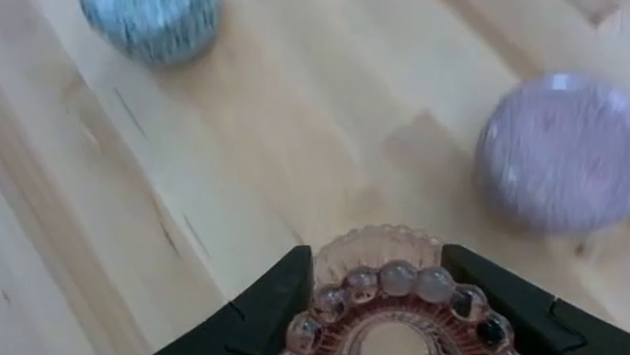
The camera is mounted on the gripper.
Q: Straight-line distance, the point at <491, 184> to the point at <459, 118>? [m]
A: Roughly 0.055 m
Q: From where the camera sits, does the point at <92, 144> lie nearer than the point at <529, 183>?
A: No
Q: At what distance from the camera does the point at <459, 118> appear? [m]
A: Roughly 0.209 m
Q: Is it the point at <344, 159> or the point at <16, 226> that's farther from the camera?
A: The point at <16, 226>
Q: 0.1 m: is the point at <186, 71> farther than that from the camera?
A: Yes
Q: Tell me the distance from the viewpoint to the point at <491, 184>. [m]
A: Roughly 0.164 m
